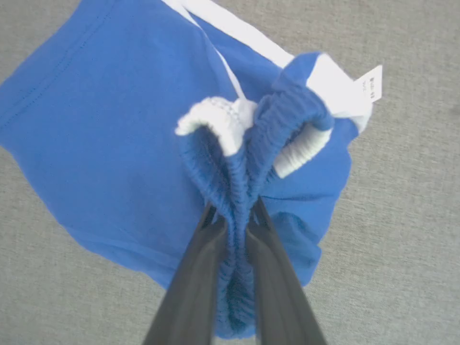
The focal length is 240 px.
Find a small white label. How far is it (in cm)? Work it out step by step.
Position in the image: (373, 84)
Edges: (367, 72), (381, 92)
Span in the image = √((381 - 367)² + (92 - 72)²) = 24 px
Physical span ≈ 1.7 cm
Distance = focal length × physical span / span in the image = 240 × 1.7 / 24 = 17.0 cm
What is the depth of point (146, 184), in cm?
14.9
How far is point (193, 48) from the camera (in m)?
0.150
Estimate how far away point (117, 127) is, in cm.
15.3
